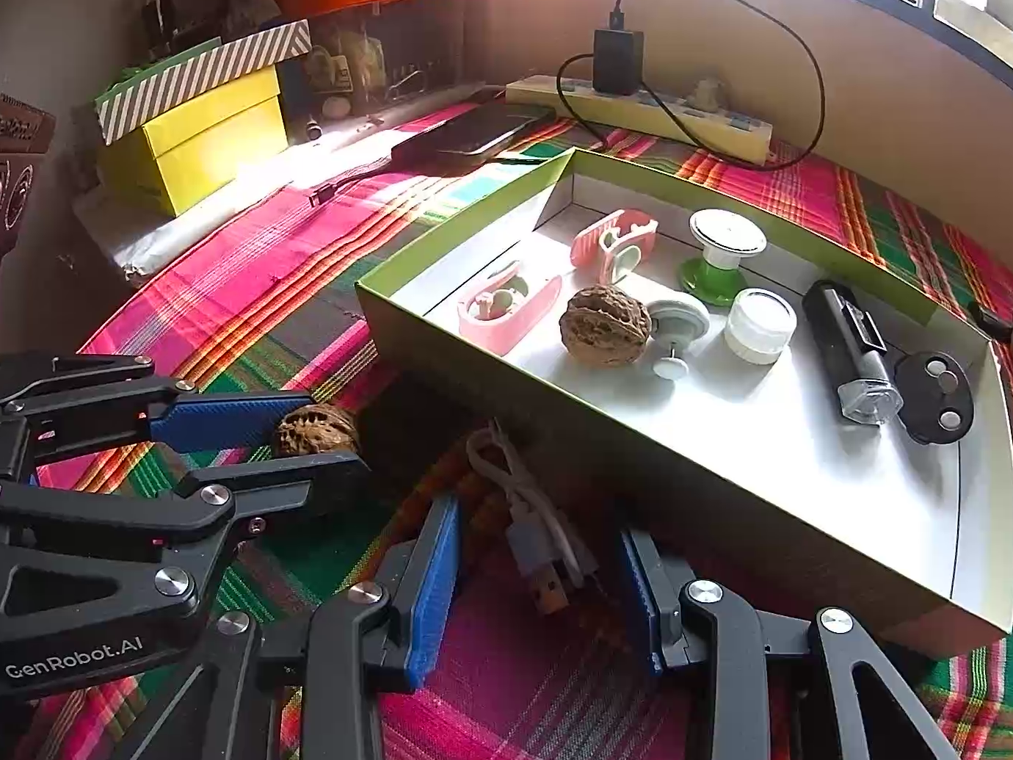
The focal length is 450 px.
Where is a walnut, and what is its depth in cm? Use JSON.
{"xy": [603, 323], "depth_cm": 14.3}
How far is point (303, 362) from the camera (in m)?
0.169
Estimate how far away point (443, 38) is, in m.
0.418
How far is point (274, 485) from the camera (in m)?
0.099
